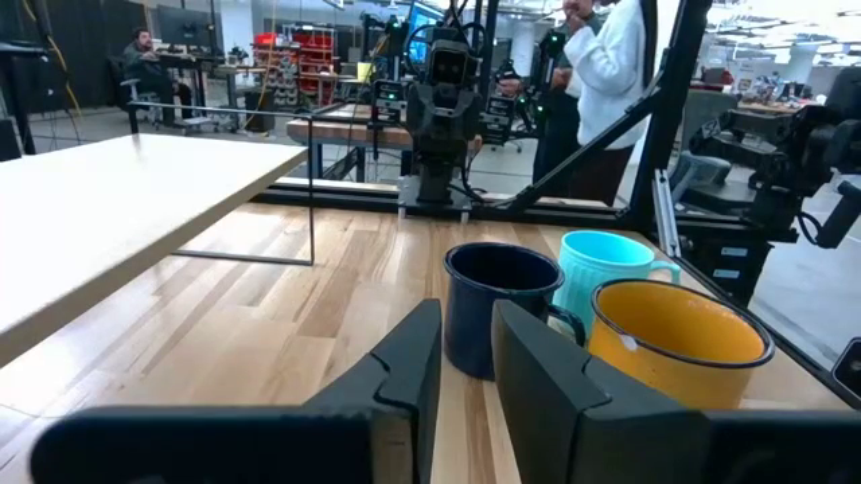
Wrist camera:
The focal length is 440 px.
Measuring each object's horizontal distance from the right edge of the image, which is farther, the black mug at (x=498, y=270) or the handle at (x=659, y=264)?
The black mug

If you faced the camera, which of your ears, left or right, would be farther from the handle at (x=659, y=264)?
Right

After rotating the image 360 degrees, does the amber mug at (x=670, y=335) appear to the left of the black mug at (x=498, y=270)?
No

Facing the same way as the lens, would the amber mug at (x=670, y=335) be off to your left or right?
Right

